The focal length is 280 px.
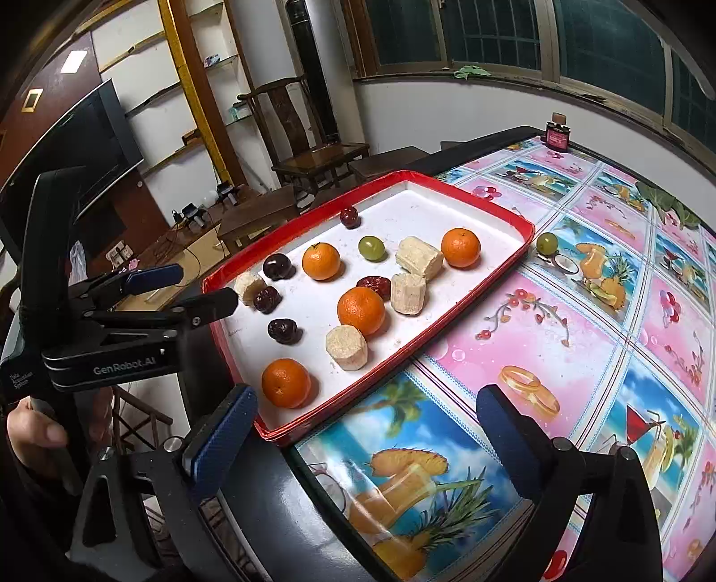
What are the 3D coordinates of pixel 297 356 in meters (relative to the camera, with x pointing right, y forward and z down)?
(-0.055, 0.215, 0.038)

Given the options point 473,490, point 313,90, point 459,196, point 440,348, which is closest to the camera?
point 473,490

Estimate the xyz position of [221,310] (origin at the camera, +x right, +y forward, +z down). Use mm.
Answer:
(-92, 159, 2)

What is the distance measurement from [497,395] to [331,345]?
0.119 metres

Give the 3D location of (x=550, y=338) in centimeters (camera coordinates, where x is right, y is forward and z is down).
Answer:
(14.9, 18.6, 2.4)

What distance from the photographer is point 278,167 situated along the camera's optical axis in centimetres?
141.2

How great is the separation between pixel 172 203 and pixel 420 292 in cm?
202.4

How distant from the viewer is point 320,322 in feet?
0.763

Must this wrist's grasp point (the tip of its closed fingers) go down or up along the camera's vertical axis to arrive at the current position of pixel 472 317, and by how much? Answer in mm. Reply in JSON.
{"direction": "up", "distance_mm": 29}

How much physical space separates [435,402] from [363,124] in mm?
2231

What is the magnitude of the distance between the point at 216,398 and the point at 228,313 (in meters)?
0.089

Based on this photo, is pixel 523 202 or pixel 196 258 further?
pixel 196 258

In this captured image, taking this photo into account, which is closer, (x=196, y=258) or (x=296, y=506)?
(x=296, y=506)

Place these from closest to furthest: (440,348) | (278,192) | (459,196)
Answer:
1. (440,348)
2. (459,196)
3. (278,192)

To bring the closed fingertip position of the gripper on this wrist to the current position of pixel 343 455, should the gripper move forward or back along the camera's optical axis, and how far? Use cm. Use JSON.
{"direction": "forward", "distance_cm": 3.2}

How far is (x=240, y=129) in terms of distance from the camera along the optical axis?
1464 mm

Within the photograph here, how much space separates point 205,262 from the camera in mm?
1471

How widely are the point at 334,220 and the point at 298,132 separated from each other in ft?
4.873

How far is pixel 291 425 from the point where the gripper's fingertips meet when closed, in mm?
59

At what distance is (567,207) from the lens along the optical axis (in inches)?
11.41

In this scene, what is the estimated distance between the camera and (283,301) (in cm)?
25.7

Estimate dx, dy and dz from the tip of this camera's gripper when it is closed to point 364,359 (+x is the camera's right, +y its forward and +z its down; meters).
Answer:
(-0.002, 0.063, 0.000)

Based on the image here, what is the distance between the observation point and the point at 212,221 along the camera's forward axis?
4.727ft

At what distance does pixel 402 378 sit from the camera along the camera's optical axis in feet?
0.629

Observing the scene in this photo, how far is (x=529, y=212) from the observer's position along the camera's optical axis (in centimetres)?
29.4

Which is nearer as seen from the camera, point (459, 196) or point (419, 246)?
point (419, 246)

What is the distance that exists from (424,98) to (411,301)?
172.2cm
